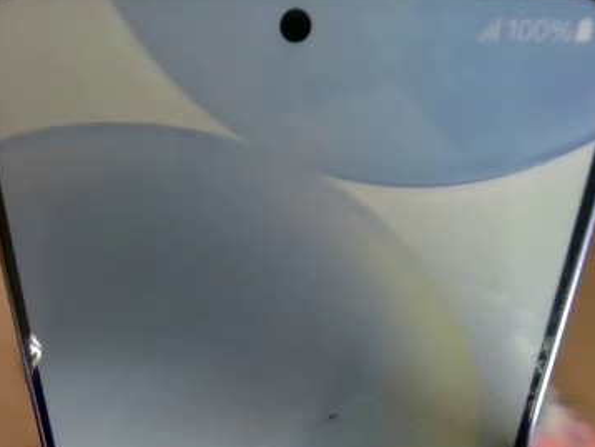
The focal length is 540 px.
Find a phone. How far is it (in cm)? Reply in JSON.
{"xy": [298, 168], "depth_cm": 6.4}
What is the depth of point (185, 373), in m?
0.078
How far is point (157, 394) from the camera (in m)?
0.080
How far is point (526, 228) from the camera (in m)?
0.067
